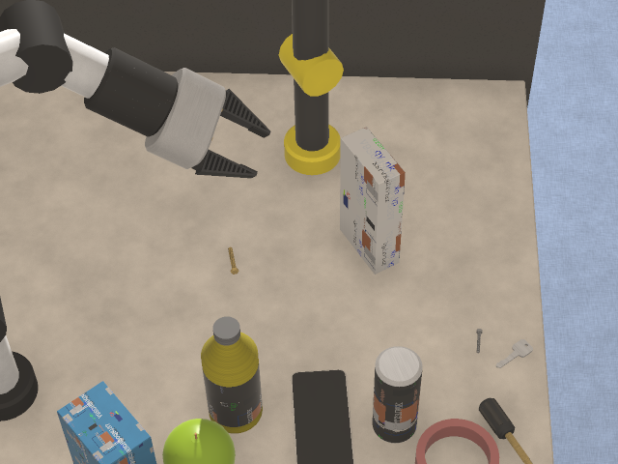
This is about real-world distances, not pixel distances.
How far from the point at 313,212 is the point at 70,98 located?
41.9 cm

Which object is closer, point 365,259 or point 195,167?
point 195,167

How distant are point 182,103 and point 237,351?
0.29 meters

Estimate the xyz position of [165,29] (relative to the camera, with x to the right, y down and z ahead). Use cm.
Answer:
(-20.7, -29.2, 185.4)

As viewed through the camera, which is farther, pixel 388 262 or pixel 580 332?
pixel 580 332

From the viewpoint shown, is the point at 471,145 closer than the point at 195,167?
No

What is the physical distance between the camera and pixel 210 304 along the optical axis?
1.65 m

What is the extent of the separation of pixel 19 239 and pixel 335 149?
44.5 cm

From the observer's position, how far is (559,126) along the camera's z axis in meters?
2.88

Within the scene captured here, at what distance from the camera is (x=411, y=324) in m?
1.63

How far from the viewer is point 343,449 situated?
1507 millimetres

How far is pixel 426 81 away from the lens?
1898 mm

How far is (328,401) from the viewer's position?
154.8 centimetres

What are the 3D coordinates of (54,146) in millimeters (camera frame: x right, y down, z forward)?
(-362, -122, 1827)

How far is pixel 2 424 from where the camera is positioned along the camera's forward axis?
1543mm

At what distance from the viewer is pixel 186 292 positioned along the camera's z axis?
5.456 feet

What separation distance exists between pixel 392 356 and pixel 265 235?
13.71 inches
